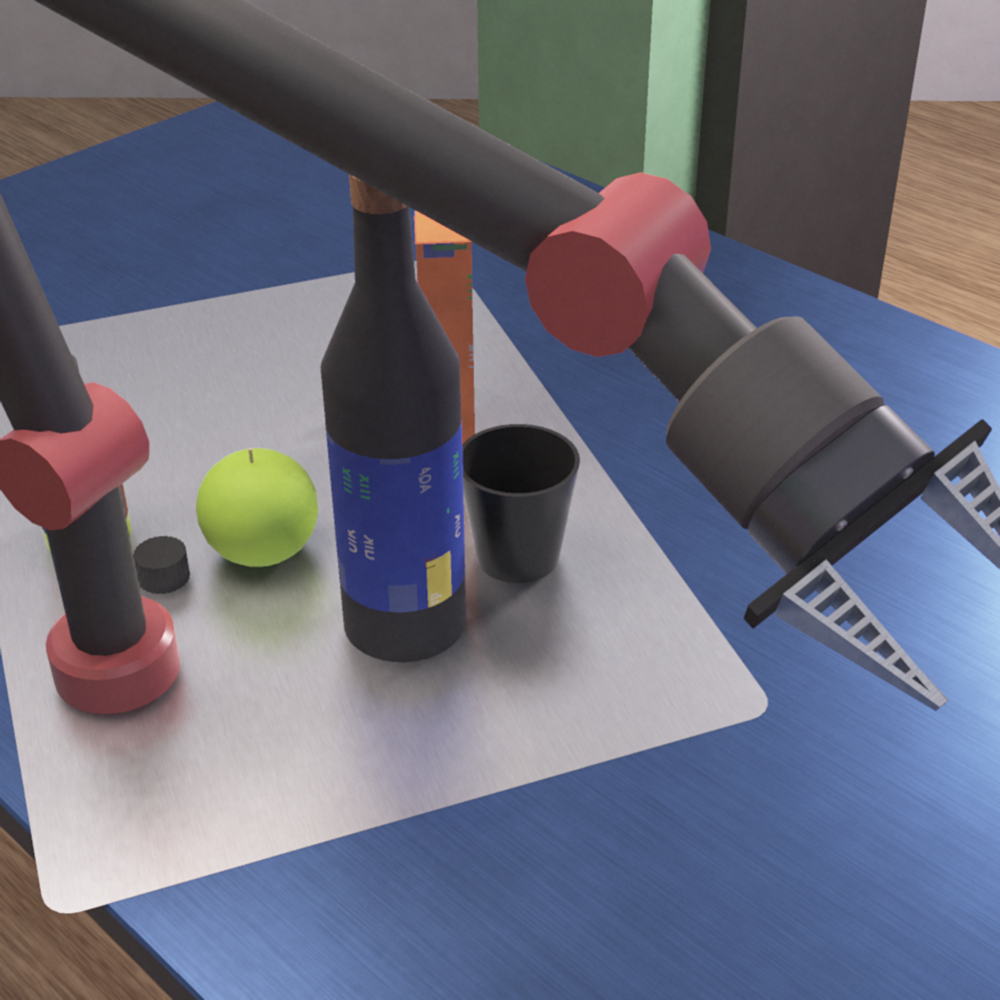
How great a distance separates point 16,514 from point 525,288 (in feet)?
1.511

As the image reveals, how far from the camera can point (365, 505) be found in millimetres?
853

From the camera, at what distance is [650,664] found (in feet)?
3.015

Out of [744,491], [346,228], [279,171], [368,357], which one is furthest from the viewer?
[279,171]

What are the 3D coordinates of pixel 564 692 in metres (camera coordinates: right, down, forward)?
(0.038, 0.113, 0.901)

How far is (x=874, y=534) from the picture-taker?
1016 millimetres

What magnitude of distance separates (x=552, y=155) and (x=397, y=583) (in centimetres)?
128.7

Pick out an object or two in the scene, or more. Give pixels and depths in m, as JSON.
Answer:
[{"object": "cap", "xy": [161, 564], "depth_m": 0.963}, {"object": "bottle", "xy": [394, 448], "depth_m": 0.826}]

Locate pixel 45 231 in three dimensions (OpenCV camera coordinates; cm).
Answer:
(-40.2, -23.8, 136.3)

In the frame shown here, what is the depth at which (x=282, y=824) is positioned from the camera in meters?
0.823

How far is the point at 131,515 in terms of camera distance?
103.7cm

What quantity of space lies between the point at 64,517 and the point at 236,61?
0.907ft

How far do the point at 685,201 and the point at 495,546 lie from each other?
0.364m

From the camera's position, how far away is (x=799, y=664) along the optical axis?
3.014ft

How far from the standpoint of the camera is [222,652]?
929mm

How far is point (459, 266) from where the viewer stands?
38.06 inches

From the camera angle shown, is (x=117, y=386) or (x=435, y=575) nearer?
(x=435, y=575)

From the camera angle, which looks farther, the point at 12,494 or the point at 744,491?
the point at 12,494
